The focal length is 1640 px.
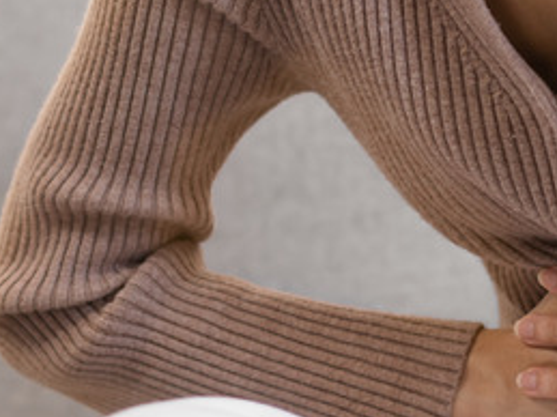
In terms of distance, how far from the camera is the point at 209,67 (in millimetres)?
1092

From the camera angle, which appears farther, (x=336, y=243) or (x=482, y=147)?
(x=336, y=243)

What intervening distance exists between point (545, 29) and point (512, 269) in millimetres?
182

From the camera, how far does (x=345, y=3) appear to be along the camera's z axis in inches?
40.3

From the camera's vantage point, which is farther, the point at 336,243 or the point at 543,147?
the point at 336,243

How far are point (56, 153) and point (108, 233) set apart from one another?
0.06m

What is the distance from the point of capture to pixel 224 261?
1631 millimetres

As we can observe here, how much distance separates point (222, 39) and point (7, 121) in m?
0.64

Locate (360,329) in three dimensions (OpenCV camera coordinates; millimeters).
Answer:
(55, 81, 1097)

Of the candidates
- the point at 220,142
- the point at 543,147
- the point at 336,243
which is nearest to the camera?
the point at 543,147

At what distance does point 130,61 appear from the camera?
1.08 meters

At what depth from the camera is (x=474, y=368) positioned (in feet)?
3.46

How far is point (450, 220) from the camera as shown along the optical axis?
3.58 ft

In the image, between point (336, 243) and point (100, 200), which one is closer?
point (100, 200)

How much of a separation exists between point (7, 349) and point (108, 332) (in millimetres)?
103

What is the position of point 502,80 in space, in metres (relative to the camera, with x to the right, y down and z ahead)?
(0.13, -0.08, 0.97)

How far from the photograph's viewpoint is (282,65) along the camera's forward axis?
3.71 feet

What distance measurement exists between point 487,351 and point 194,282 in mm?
215

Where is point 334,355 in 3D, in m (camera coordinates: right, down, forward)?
(0.04, 0.10, 1.10)

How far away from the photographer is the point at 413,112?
1014 millimetres

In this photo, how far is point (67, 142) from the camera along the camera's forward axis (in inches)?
43.8

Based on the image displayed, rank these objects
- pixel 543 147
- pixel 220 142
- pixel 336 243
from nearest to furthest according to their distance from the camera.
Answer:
pixel 543 147 < pixel 220 142 < pixel 336 243

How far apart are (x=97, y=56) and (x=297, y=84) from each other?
0.50ft
